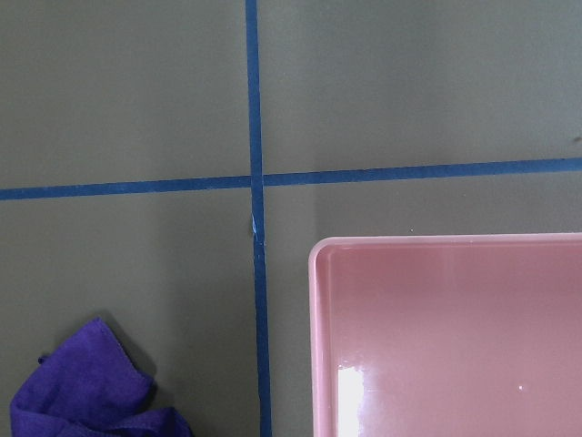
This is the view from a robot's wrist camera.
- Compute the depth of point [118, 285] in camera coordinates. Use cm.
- Around 36.7 centimetres.
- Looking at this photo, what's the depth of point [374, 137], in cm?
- 34.8 centimetres, roughly.
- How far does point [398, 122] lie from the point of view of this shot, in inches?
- 13.6 inches, roughly.
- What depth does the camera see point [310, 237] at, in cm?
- Looks like 35.1 centimetres.
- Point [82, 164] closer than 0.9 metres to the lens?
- Yep
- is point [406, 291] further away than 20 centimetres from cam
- Yep
